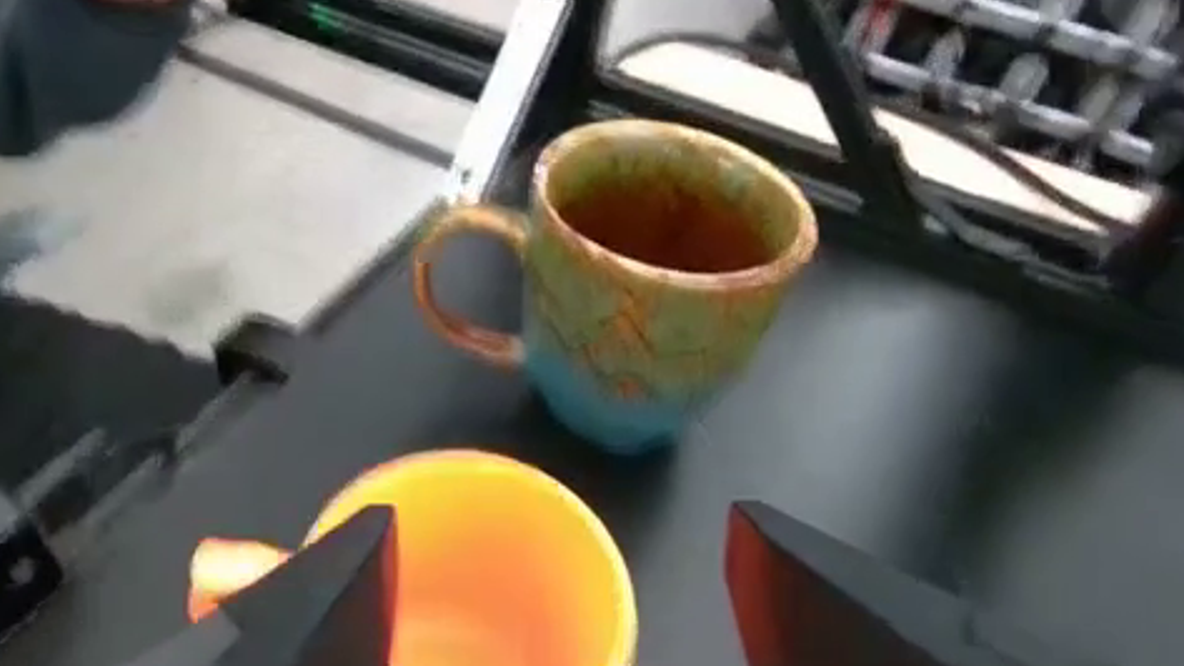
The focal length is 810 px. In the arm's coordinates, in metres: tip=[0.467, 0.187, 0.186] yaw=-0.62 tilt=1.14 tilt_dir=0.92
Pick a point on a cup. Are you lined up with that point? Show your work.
Cup: at (479, 619)
Going straight down, the gripper lands: below the picture
Error right in the picture ≈ -0.001 m
Error up in the picture ≈ 0.075 m
Picture right, in the arm's axes = (cos(yaw), sin(yaw)) = (cos(-0.62), sin(-0.62)) = (0.814, -0.581)
Picture up, in the arm's axes = (-sin(yaw), cos(yaw)) = (0.581, 0.814)
Move = error right × picture right + error up × picture up = -0.001 × (0.814, -0.581) + 0.075 × (0.581, 0.814) = (0.043, 0.062) m
New position = tip + move = (0.467, 0.187) + (0.043, 0.062) = (0.510, 0.249) m
Length of the move = √(0.043² + 0.062²) = 0.075 m
Lined up (within 0.02 m)? 0.075 ≥ 0.02, so no
